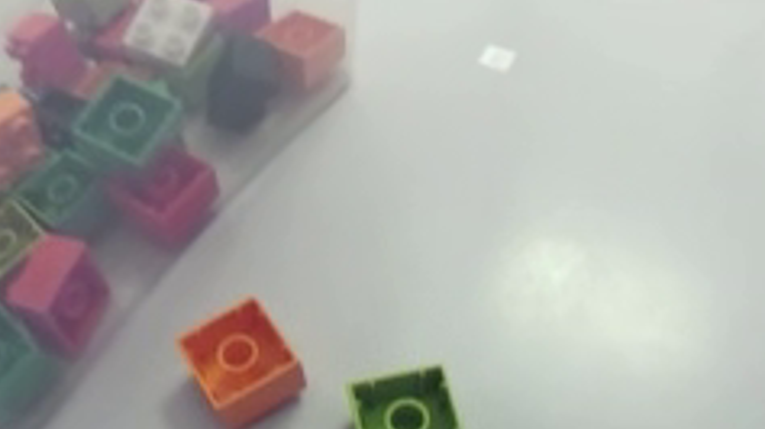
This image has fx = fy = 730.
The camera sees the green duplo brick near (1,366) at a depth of 0.215m.
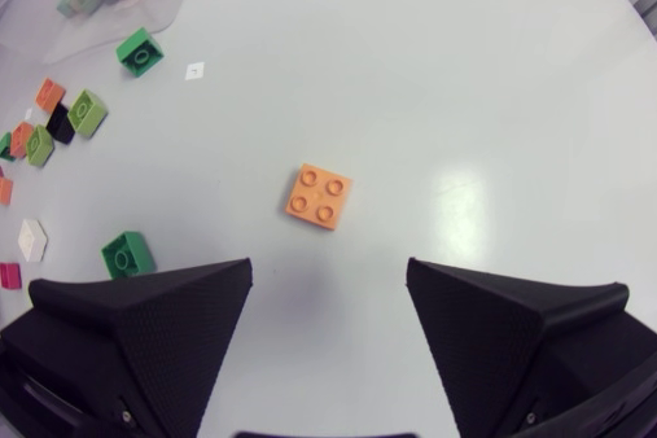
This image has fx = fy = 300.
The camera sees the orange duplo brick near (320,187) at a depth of 0.171m.
